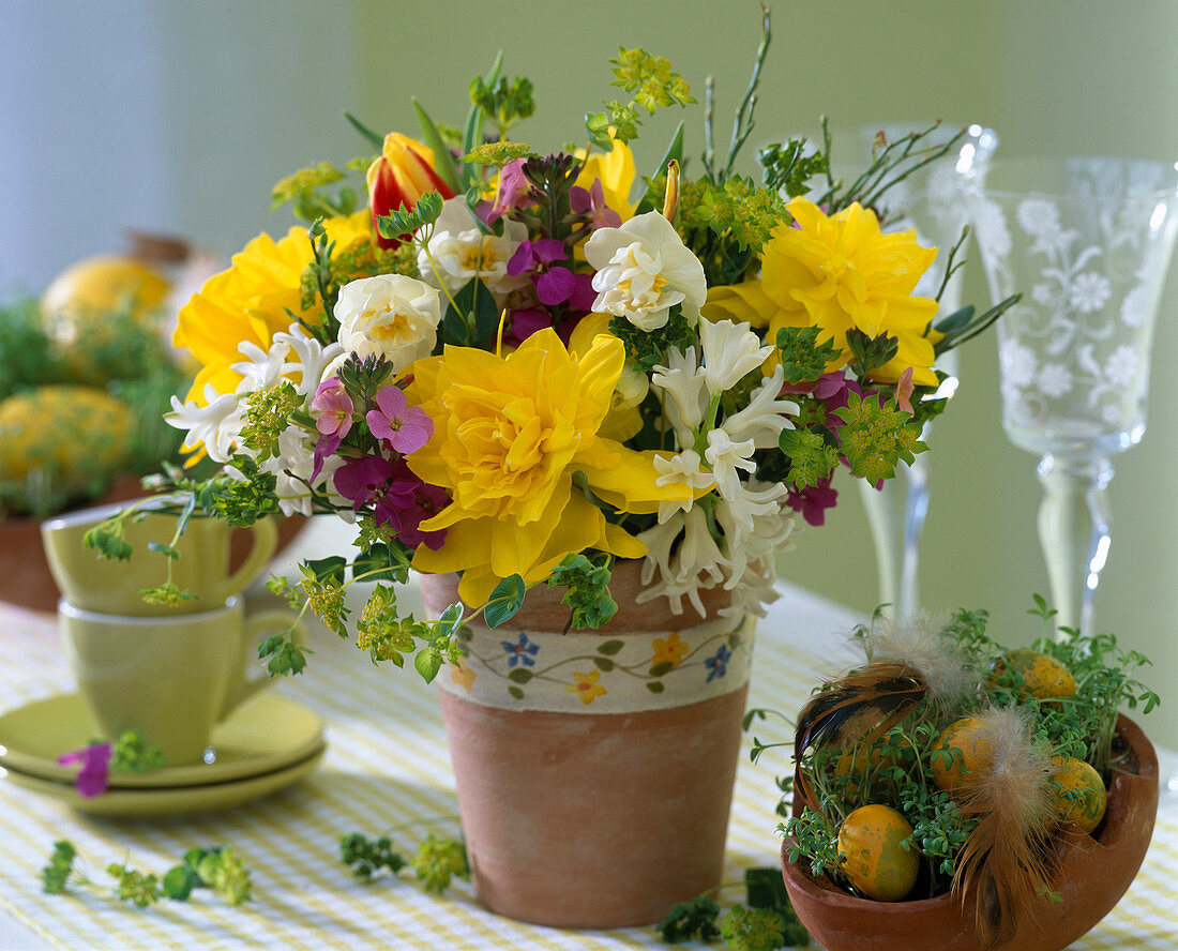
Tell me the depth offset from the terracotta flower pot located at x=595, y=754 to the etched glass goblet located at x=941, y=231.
In this image, the etched glass goblet located at x=941, y=231 is behind the terracotta flower pot located at x=595, y=754 by roughly 226 millimetres.
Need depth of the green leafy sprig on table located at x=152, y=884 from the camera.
In camera coordinates, the green leafy sprig on table located at x=152, y=884 has a depth of 812 millimetres.
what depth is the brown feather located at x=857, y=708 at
The brown feather located at x=857, y=708 lies at roughly 693 millimetres from the camera.
